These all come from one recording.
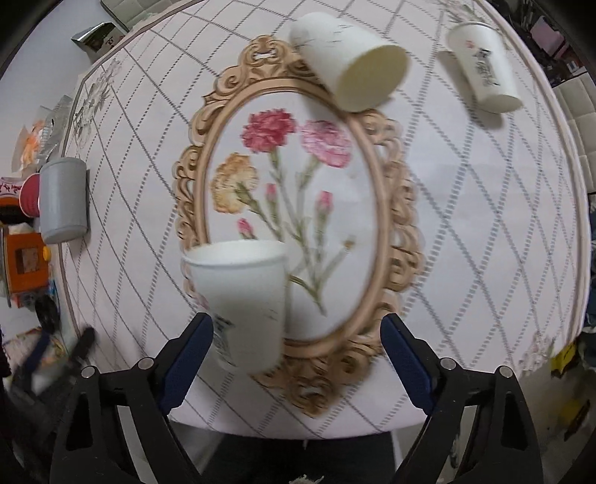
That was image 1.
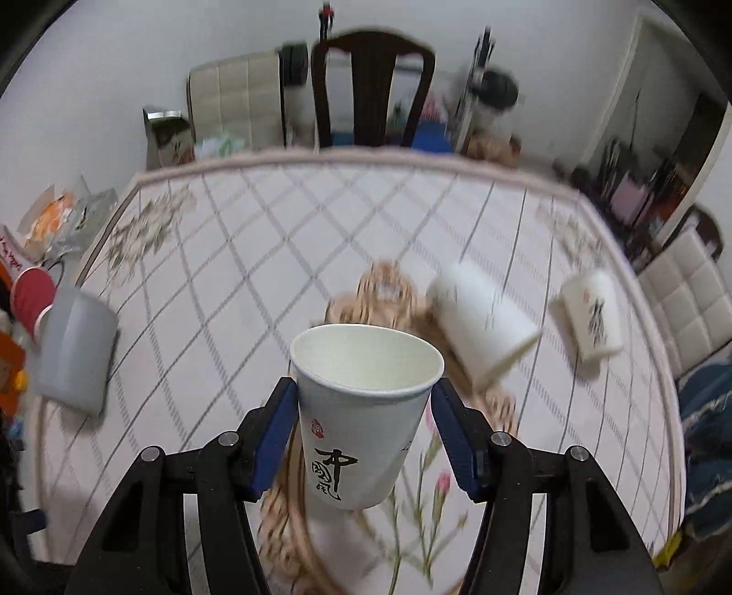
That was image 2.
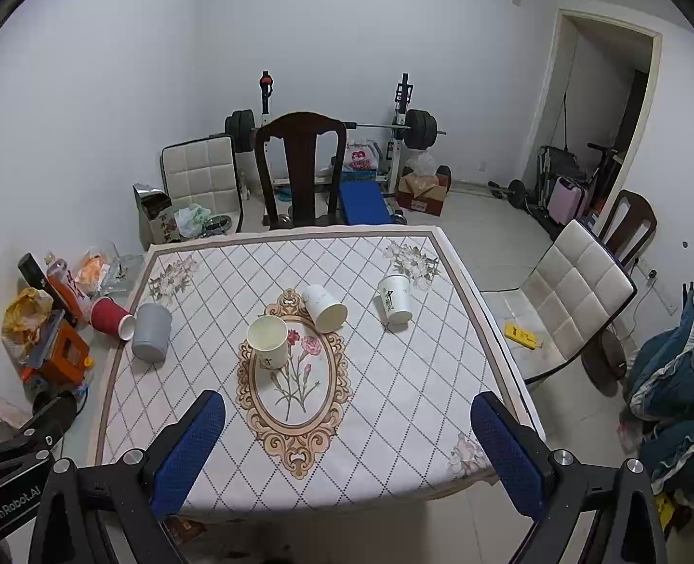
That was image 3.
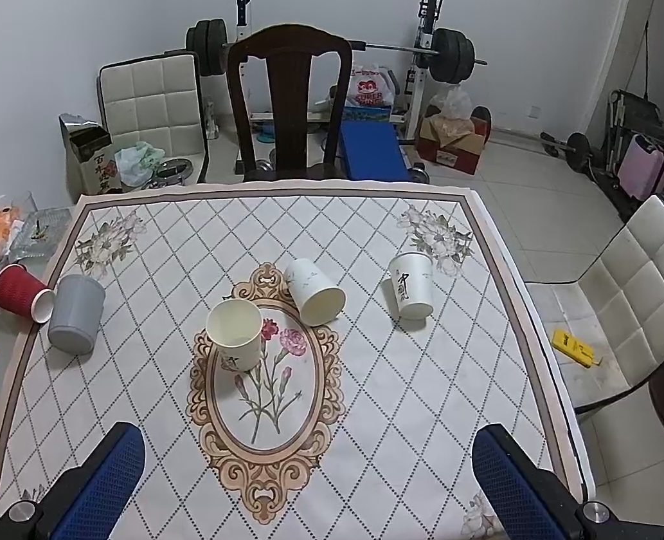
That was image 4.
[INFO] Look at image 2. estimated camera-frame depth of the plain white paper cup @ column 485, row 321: 18.7 cm
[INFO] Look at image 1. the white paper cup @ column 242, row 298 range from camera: 12.5 cm
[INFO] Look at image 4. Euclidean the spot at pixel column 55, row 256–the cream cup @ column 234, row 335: 48.1 cm
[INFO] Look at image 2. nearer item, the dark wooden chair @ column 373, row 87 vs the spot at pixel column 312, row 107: The dark wooden chair @ column 373, row 87
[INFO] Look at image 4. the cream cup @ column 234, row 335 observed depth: 47.9 cm
